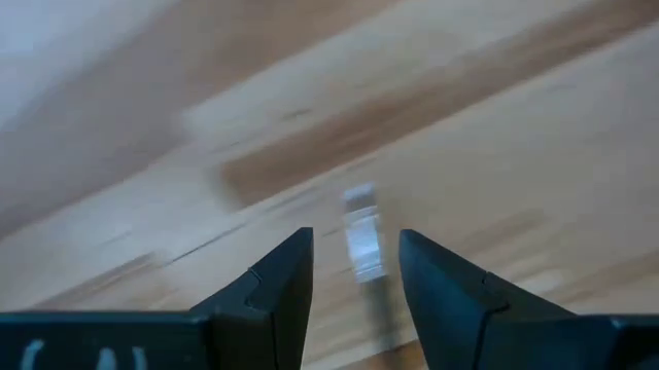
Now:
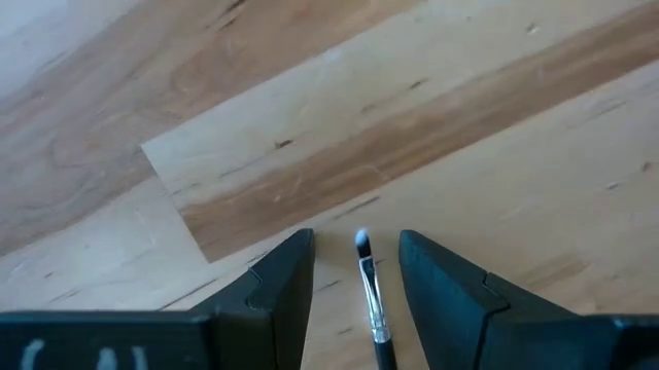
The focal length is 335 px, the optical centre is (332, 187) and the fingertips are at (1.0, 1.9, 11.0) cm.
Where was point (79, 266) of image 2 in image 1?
[118, 219]
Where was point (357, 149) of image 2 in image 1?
[358, 115]
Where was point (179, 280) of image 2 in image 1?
[204, 229]
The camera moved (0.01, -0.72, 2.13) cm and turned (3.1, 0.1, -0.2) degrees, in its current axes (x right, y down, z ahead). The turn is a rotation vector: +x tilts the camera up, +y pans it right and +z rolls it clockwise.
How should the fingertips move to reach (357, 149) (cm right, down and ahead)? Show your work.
Match in image 1: (358, 115)
Lens distortion: small, but the point shifts too little to triangulate reliably
Depth by eye ≈ 10.3 cm
Right of the camera = (x - centre x) * depth / focal length = (357 - 332) * 10.3 / 335 = 0.8 cm
Down from the camera = (y - centre y) * depth / focal length = (149 - 187) * 10.3 / 335 = -1.2 cm
From the fingertips = (right, down, depth) - fingertips = (0.8, -1.2, 10.3) - (1.0, 1.9, 11.0) = (-0.2, -3.1, -0.7) cm
Between the fingers? no
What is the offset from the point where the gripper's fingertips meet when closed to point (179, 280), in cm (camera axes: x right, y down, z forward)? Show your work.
Match in image 1: (204, 229)
Lens distortion: small
Corrected for the turn = (204, 229) rotated by (-3.1, -0.1, 0.2) degrees = (202, 247)
Parallax in y = 247 - 280 = -33 px
Pixels from centre = 247 - 187 = 60 px
Depth = (focal length * move down - pixels from centre * move ahead) / parallax = (335 * (-0.72) - 60 * 2.13) / (-33) = (-241.2 - 127.8) / (-33) = -369 / (-33) = 11.2 cm
Right of the camera = (x - centre x) * depth / focal length = (179 - 332) * 11.2 / 335 = -5.1 cm
Down from the camera = (y - centre y) * depth / focal length = (280 - 187) * 11.2 / 335 = 3.1 cm
From the fingertips = (right, down, depth) - fingertips = (-5.1, 3.1, 11.2) - (1.0, 1.9, 11.0) = (-6.1, 1.2, 0.2) cm
Between the fingers? no
